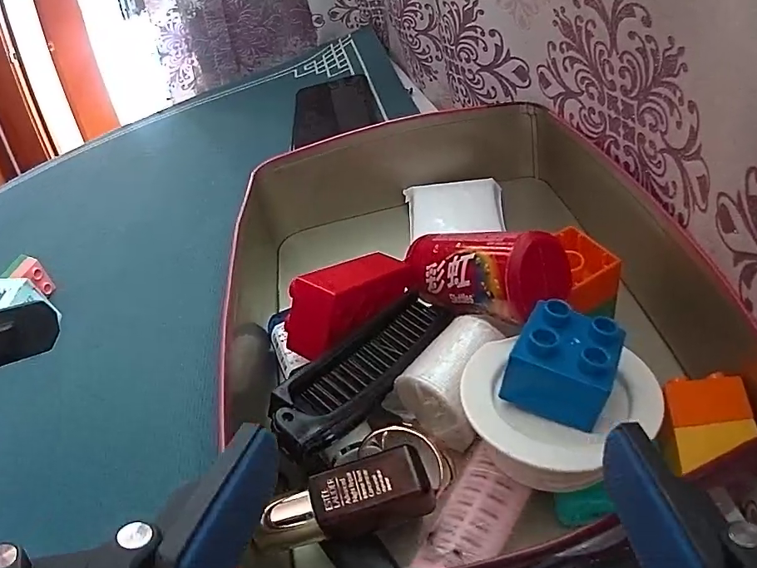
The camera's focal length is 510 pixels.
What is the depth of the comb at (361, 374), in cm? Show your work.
Real size ≈ 2.7 cm
Opposite edges: (336, 346), (384, 398)
Size in the image = √((384 - 336)² + (398 - 346)²) = 71 px
Distance = focal length · real size / size in the image = 510 · 2.7 / 71 = 19.4 cm
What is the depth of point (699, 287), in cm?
18.4
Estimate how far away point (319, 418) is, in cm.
16.9
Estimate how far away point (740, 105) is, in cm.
12.6
